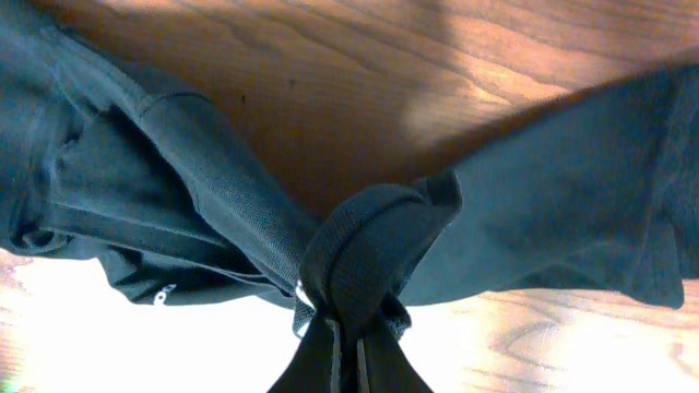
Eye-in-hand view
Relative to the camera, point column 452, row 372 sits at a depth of 34 cm.
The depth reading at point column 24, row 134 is 25 cm.
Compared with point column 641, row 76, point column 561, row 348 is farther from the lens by 7 cm.
